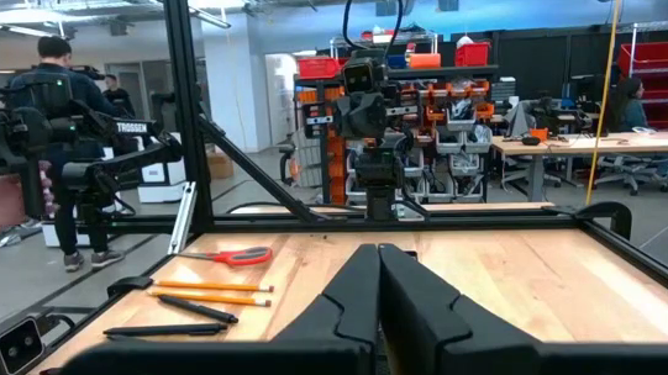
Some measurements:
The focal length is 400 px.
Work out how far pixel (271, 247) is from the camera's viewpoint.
Pixel (271, 247) appears at a camera distance of 28.0 inches.
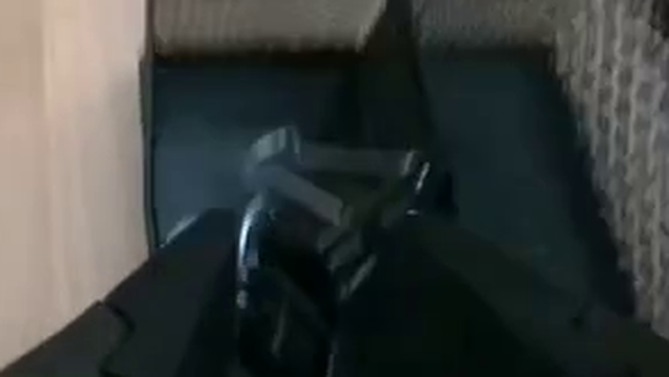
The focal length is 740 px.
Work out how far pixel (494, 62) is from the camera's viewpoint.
Pixel (494, 62) appears at a camera distance of 7.3 inches.
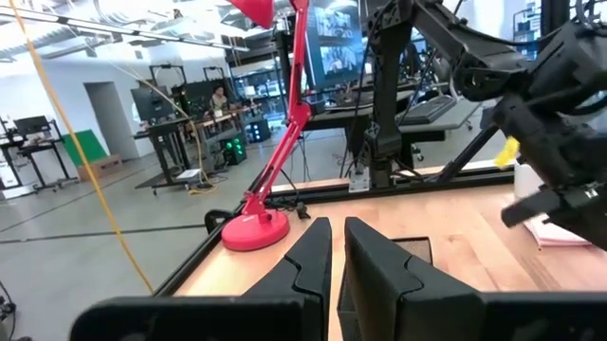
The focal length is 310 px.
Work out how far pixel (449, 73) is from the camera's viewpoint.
Pixel (449, 73) appears at a camera distance of 16.6 inches.
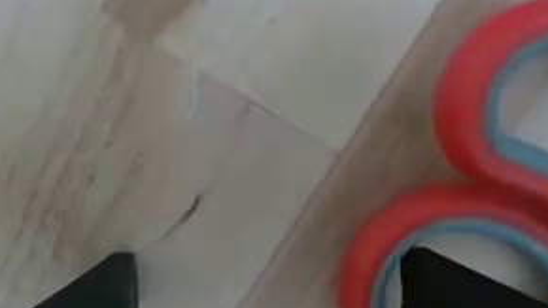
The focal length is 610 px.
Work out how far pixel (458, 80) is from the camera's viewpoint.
Pixel (458, 80) appears at a camera distance of 4.1 inches.
